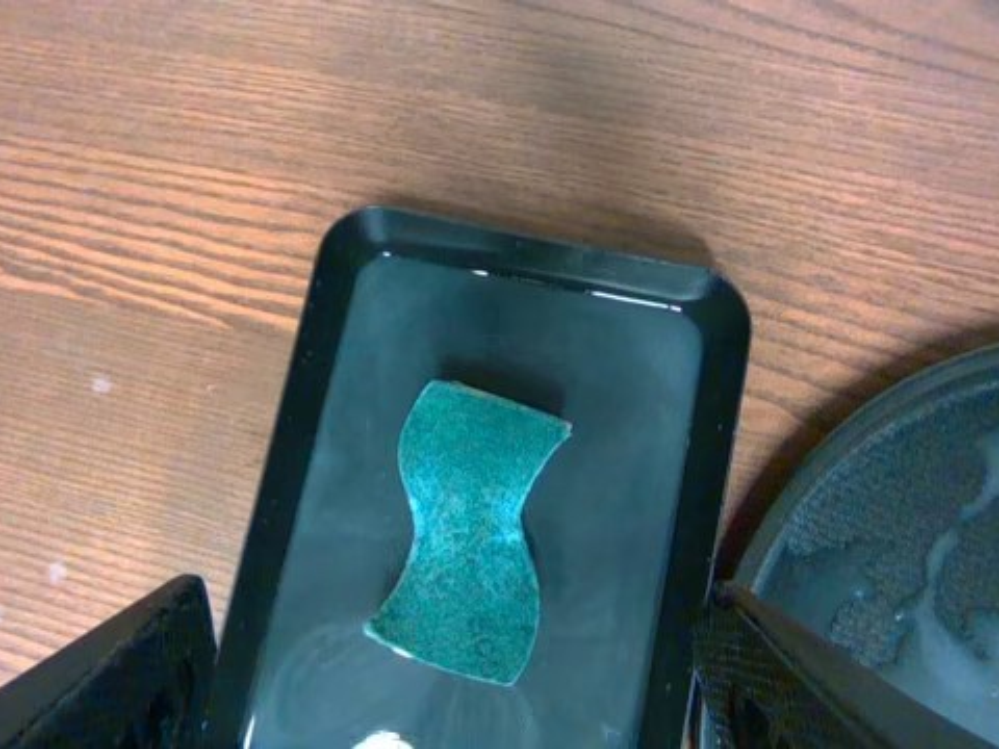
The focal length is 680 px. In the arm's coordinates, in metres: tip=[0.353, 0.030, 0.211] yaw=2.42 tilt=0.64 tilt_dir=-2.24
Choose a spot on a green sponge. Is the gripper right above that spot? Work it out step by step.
Green sponge: at (471, 529)
Where the gripper would land: (468, 540)
Error right in the image ≈ 0.001 m
Error up in the image ≈ 0.005 m
Image right, in the arm's axes = (cos(yaw), sin(yaw)) = (cos(2.42), sin(2.42)) = (-0.751, 0.661)
Image up, in the arm's axes = (-sin(yaw), cos(yaw)) = (-0.661, -0.751)
Move = error right * image right + error up * image up = 0.001 * (-0.751, 0.661) + 0.005 * (-0.661, -0.751) = (-0.004, -0.003) m
Goal = tip + move = (0.353, 0.030) + (-0.004, -0.003) = (0.349, 0.027) m
Length of the move = sqrt((-0.004)^2 + (-0.003)^2) = 0.005 m
Lined up (within 0.02 m)? 0.005 < 0.02, so yes
